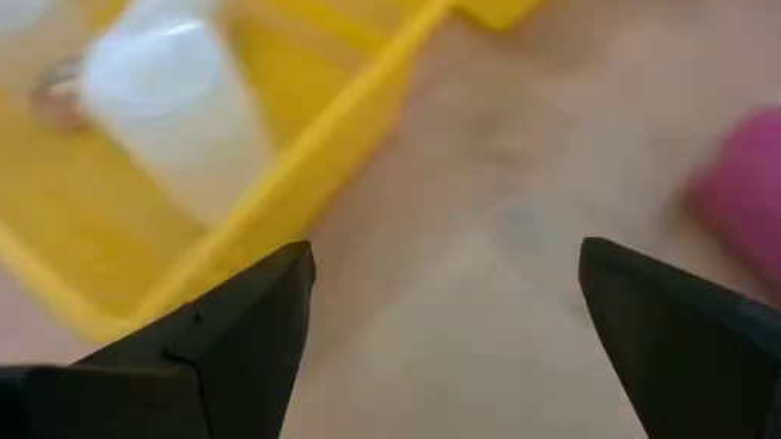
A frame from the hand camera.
Hey, is the yellow basket near [43, 188] within 0.2 meters of your fingertips right now? -> Yes
fingertips to the small white bottle near [165, 94], forward component along the gripper's axis only? Answer in m. -> About 0.02 meters
In the gripper's frame of reference, is the small white bottle near [165, 94] up or down from the jaws' axis, and how much? Answer in m. -> 0.03 meters up
Which side of the fingers is the small white bottle near [165, 94] on, and how far over? Answer in m. -> 0.07 meters to the left
